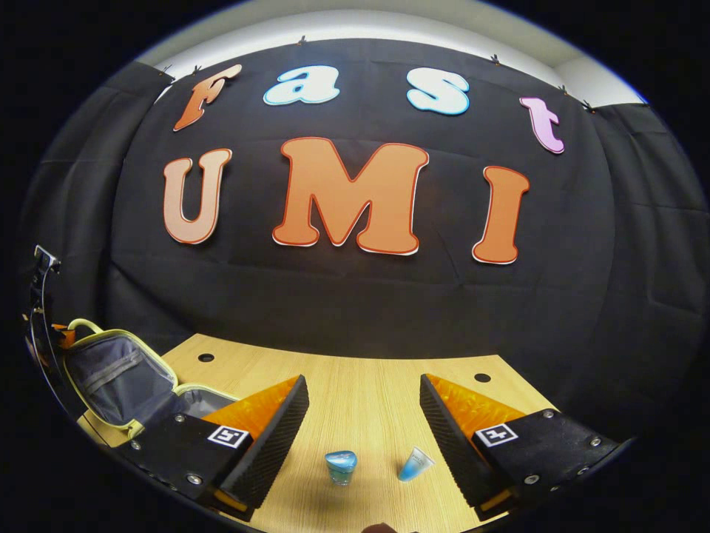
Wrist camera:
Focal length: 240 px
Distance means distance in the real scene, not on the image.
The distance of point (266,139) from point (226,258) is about 380 mm.
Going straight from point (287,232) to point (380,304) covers 315 mm.
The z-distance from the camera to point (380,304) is 611 mm.
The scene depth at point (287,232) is 559 mm.
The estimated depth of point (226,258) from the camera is 582 mm.
